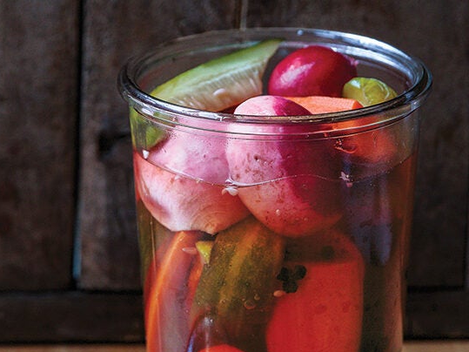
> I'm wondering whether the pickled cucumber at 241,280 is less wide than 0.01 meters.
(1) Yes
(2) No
2
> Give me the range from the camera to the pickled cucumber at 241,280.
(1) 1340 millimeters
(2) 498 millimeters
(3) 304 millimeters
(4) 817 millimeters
2
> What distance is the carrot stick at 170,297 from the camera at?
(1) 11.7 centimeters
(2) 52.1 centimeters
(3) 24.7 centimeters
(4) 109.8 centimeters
2
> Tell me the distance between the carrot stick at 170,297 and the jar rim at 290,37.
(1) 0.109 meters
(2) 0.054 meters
1
